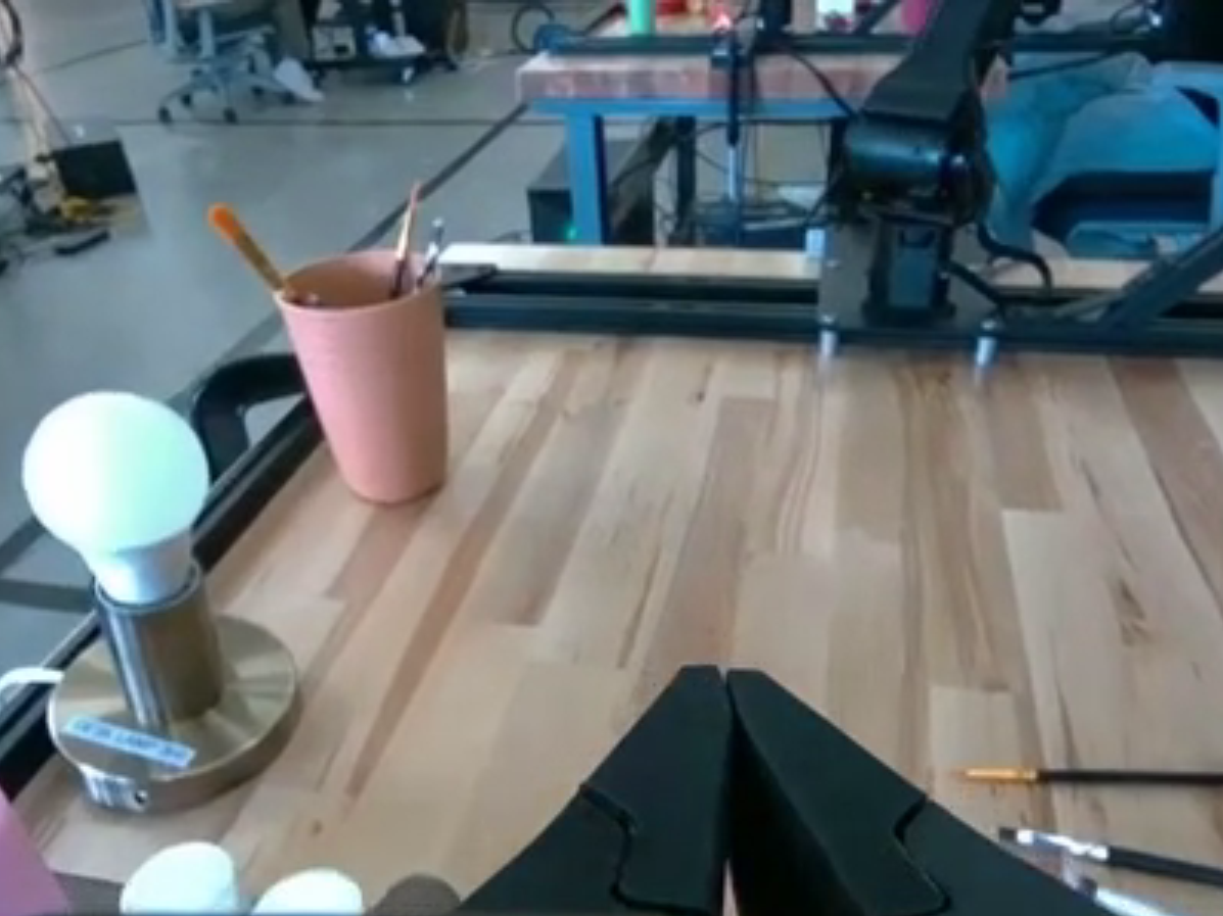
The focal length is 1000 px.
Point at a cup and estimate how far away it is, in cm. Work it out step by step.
Position in the image: (369, 338)
Edges: (345, 256), (424, 495)
Size in pixels = √((424 - 345)² + (495 - 256)²) = 252 px
Real size ≈ 13.6 cm
Depth = focal length × real size / size in pixels = 1000 × 13.6 / 252 = 54.0 cm
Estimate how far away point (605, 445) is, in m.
0.61
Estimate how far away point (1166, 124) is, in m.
1.81
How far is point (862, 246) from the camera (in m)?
0.78
